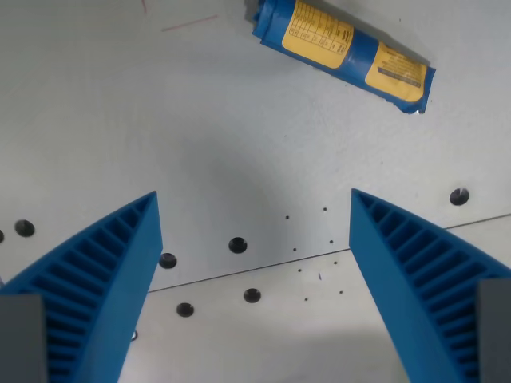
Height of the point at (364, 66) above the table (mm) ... 27
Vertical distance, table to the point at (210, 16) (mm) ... 0
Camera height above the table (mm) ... 402
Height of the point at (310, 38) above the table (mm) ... 27
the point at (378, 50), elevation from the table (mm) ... 25
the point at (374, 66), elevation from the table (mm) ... 27
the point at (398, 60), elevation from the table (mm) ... 24
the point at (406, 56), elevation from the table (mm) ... 18
